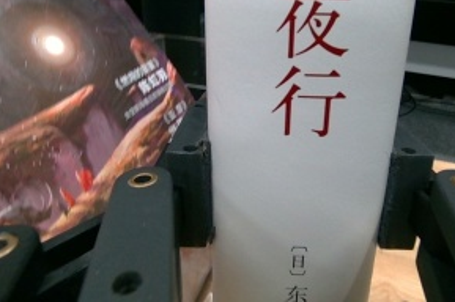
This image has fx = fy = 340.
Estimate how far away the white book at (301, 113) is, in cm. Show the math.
Physical size ≈ 4.1 cm
Endpoints: (208, 113), (397, 113)
Size in pixels = 397 − 208 = 189 px
Distance = focal length × physical size ÷ size in pixels = 340 × 4.1 ÷ 189 = 7.4 cm
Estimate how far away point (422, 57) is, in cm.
158.9
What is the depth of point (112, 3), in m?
0.216
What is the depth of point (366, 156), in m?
0.074
